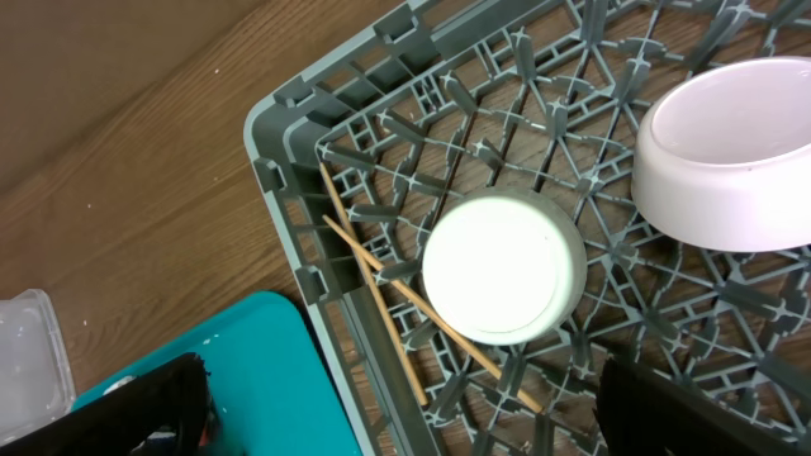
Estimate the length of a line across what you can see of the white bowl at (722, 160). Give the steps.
Actual span ≈ 10.0 cm
Opposite edges: (721, 69), (721, 250)
Span in the image = 250 - 69 = 181 px
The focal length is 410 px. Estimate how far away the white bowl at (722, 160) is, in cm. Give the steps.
Distance from the camera = focal length · actual span / span in the image = 410 · 10.0 / 181 = 22.7 cm
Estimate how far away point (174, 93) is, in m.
0.502
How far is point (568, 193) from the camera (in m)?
0.331
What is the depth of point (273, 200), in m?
0.323
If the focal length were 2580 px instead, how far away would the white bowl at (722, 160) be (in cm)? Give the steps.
Distance from the camera = focal length · actual span / span in the image = 2580 · 10.0 / 181 = 142.5 cm
